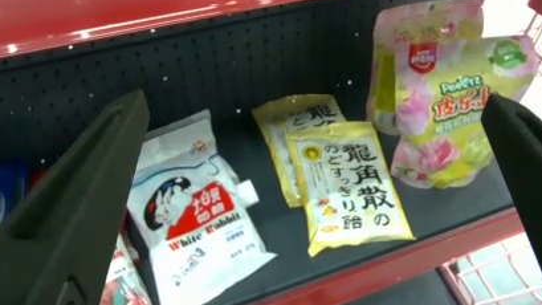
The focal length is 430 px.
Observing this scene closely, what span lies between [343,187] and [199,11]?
0.410 m

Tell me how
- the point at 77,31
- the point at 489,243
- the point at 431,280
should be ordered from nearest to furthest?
1. the point at 77,31
2. the point at 489,243
3. the point at 431,280

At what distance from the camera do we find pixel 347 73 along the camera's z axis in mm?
704

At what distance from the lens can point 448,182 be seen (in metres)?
0.583

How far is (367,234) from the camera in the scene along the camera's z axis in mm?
533

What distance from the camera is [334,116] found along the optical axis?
660 millimetres

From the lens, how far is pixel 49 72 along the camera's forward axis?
0.544 m

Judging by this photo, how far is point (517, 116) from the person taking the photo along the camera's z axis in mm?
113

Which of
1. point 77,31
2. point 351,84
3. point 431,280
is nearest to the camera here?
point 77,31

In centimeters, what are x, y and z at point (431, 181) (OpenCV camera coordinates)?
(21.6, 3.8, 58.0)

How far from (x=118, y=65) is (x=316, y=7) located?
28.1 cm

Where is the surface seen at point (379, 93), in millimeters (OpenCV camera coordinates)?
(151, -82, 593)

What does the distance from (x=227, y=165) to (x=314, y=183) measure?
0.119 metres

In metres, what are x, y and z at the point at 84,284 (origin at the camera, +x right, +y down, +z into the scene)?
(-0.037, 0.026, 0.090)

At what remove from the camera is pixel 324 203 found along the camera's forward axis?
548 mm

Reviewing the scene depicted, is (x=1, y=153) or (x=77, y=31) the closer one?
(x=77, y=31)

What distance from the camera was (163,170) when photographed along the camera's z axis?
55.5cm

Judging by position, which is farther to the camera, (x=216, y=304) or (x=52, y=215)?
(x=216, y=304)

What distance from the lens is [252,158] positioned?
628 mm

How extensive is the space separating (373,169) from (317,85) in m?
0.183

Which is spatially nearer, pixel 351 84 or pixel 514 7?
pixel 514 7

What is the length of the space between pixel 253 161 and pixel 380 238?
20.4 centimetres

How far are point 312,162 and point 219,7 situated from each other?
1.345ft
